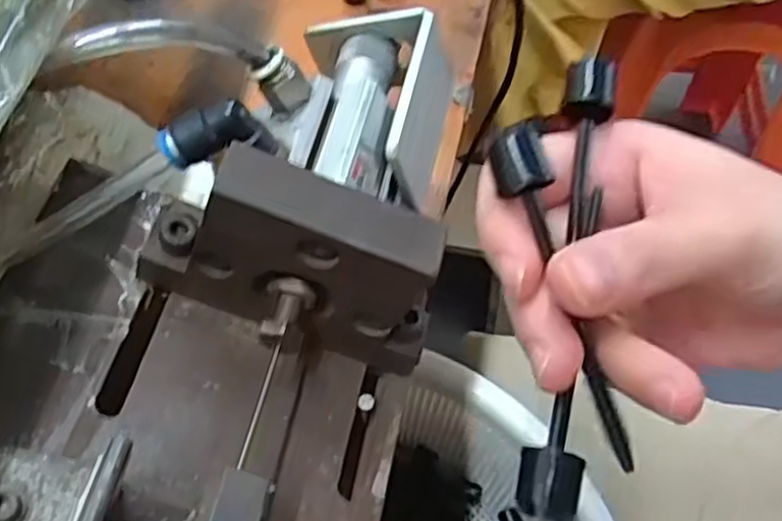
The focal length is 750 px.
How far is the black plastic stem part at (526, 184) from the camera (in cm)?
18.6
